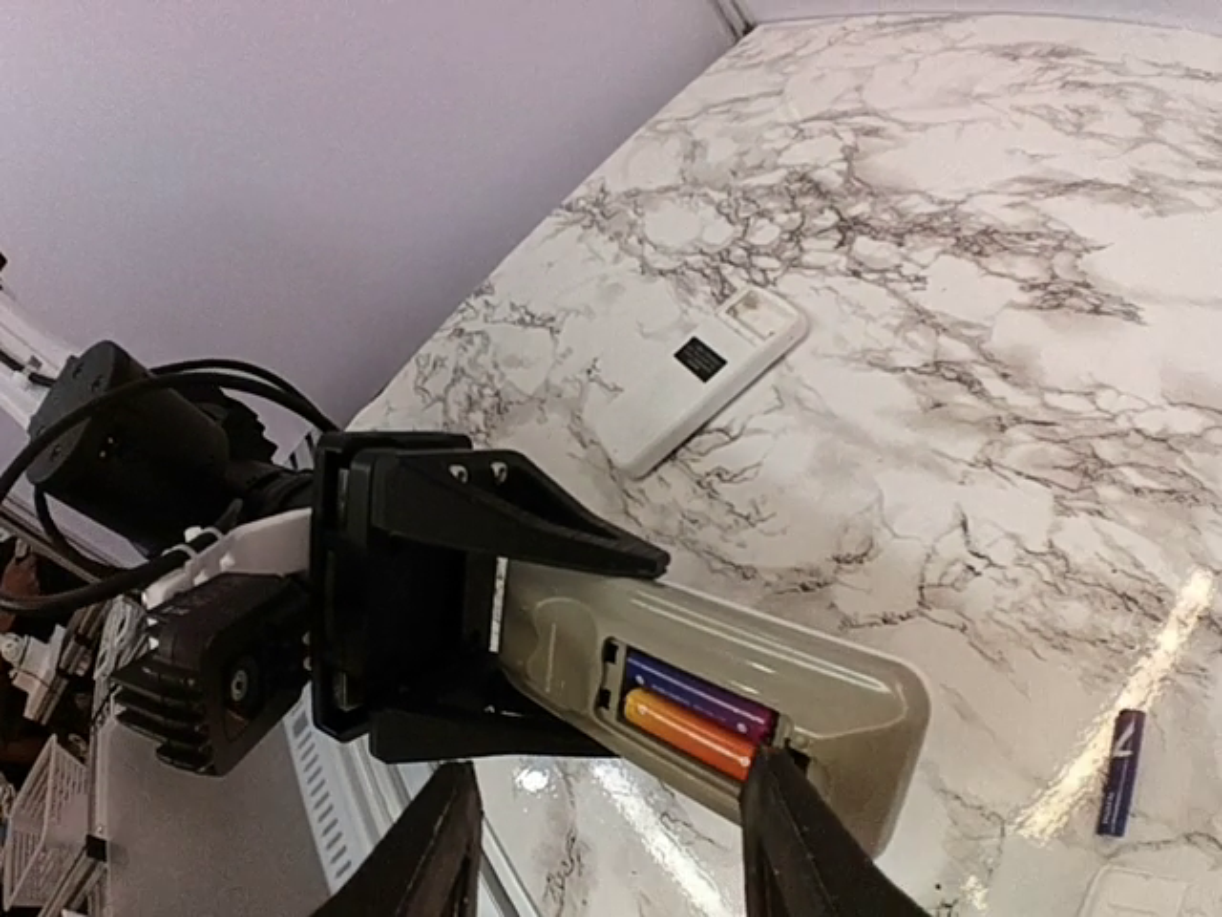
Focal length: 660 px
Which is true of the orange battery @ [684, 730] compared with the white remote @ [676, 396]: it is farther from the camera, or it is closer to the camera? Answer in JSON.
=> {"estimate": "closer"}
which way does the white remote move in the image to get to the orange battery @ [684, 730], up or down? Answer in JSON.
=> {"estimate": "down"}
If the gripper picked up the purple battery @ [722, 707], would it bring it closer to the camera or farther from the camera to place it at the white remote? Answer in JSON.
=> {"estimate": "farther"}
What vertical direction in the picture is the purple battery @ [722, 707] from the white remote, up or down? Answer in JSON.
=> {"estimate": "down"}
